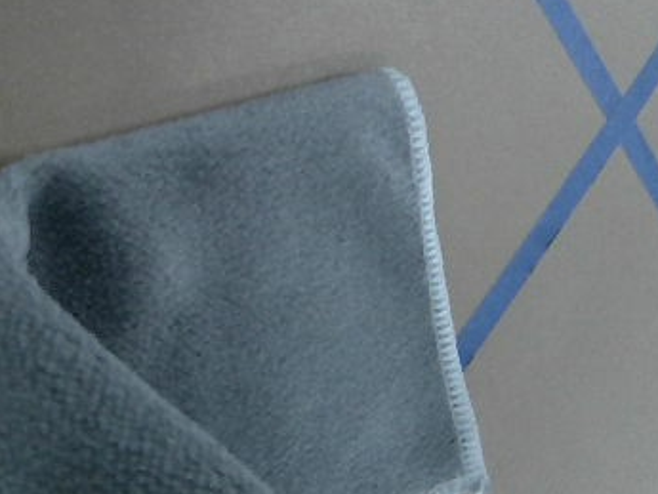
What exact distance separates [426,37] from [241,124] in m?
0.066

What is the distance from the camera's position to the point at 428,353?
251mm

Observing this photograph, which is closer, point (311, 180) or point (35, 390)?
point (35, 390)

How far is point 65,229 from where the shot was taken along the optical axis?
18.4cm

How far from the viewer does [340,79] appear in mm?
224

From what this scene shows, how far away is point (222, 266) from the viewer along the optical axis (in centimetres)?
20.7

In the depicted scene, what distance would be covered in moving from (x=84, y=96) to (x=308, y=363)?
8.7 centimetres

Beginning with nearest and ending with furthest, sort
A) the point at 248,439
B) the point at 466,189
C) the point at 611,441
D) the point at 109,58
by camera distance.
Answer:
the point at 109,58 < the point at 248,439 < the point at 466,189 < the point at 611,441

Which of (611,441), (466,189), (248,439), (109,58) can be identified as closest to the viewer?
(109,58)

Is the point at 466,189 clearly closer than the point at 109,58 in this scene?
No

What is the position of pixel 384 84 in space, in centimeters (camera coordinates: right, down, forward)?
(1.4, -4.2, 22.9)

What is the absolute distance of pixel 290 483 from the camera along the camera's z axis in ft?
0.737

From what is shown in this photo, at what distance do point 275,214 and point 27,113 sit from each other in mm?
63

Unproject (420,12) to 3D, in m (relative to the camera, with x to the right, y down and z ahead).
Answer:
(0.025, -0.064, 0.239)

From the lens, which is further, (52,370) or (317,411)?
(317,411)

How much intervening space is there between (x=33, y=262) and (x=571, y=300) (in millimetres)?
177

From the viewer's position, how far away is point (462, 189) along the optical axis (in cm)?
25.6

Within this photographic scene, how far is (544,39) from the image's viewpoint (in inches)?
10.55

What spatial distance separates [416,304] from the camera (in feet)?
0.807

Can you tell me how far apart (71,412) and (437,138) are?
128mm

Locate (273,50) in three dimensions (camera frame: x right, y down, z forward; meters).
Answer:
(-0.013, -0.048, 0.213)

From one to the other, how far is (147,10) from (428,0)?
83 mm

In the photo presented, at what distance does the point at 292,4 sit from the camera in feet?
0.705
